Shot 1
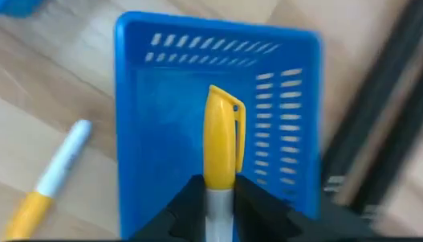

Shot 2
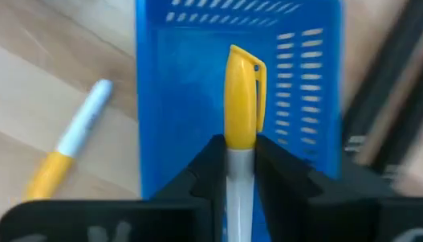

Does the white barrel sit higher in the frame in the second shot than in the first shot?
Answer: yes
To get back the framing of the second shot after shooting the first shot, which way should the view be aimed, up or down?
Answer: down
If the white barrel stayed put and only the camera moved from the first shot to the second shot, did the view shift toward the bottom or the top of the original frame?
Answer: the bottom
